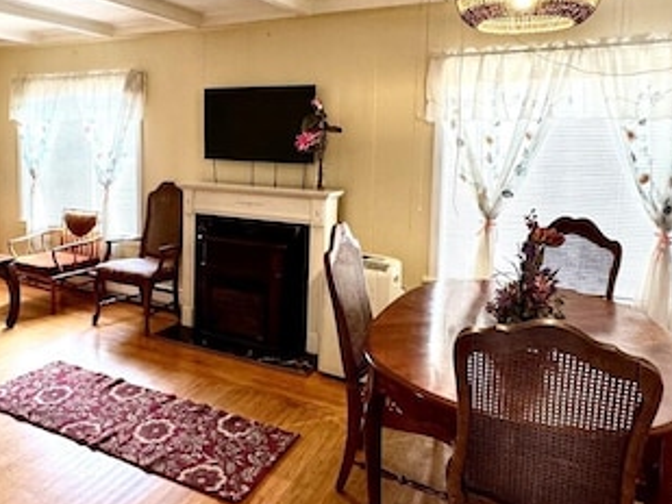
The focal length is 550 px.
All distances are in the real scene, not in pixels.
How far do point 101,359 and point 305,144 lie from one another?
201cm

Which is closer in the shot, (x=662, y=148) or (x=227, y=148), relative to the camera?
(x=662, y=148)

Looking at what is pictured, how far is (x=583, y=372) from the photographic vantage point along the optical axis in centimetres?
147

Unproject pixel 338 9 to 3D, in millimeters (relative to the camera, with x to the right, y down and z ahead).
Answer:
(-10, -1667, 3639)

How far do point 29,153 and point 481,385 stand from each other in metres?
5.08

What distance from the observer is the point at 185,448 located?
2.70 metres

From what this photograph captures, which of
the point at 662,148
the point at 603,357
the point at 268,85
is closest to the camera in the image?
the point at 603,357

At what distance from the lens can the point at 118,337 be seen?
4.04 m

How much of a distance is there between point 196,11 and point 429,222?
234 cm

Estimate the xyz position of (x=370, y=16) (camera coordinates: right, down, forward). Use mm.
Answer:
(208, -1616, 3658)

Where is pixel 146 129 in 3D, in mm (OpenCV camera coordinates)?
(-1687, -1091, 4548)

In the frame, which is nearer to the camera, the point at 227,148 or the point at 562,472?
the point at 562,472

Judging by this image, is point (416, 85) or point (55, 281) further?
point (55, 281)

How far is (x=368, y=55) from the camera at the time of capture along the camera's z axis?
3.71 metres

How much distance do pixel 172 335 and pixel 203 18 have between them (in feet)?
8.16

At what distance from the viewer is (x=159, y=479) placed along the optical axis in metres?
2.49

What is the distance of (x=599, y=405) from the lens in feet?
4.89

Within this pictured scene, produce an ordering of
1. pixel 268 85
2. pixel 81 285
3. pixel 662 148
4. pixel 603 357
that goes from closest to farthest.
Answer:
1. pixel 603 357
2. pixel 662 148
3. pixel 268 85
4. pixel 81 285

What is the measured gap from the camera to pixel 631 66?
320cm

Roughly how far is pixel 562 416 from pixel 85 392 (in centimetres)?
261

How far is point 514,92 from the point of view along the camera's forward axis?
11.2 feet

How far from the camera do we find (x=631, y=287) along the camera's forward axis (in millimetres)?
3508

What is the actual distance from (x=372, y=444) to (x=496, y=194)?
6.41 feet
